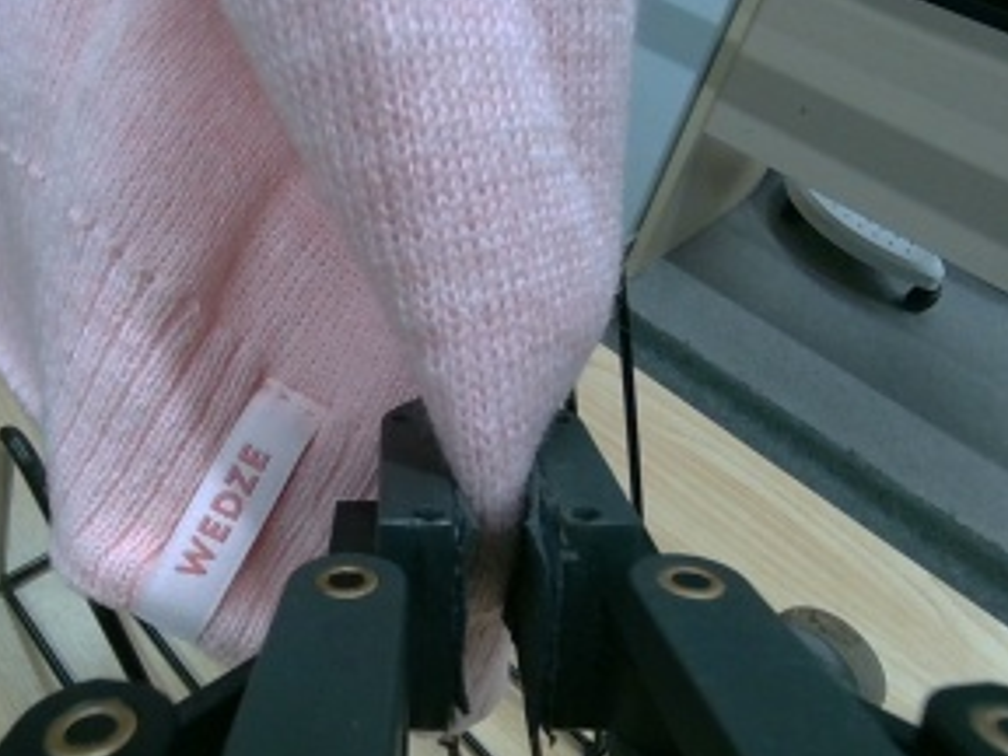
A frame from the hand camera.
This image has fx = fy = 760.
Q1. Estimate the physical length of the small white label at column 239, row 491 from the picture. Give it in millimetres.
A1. 48 mm.

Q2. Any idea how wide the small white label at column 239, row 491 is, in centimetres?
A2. 1.3 cm.

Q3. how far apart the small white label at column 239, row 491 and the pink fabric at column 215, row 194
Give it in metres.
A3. 0.049 m.

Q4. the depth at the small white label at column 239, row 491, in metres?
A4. 0.129 m.

